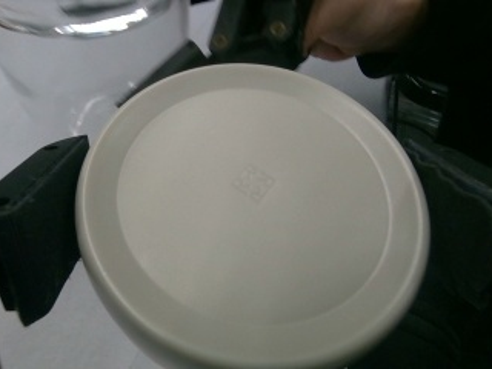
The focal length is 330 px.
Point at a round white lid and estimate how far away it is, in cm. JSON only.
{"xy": [252, 216], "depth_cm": 7.6}
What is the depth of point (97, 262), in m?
0.067
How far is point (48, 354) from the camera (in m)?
0.173
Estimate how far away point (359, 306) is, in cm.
6.5
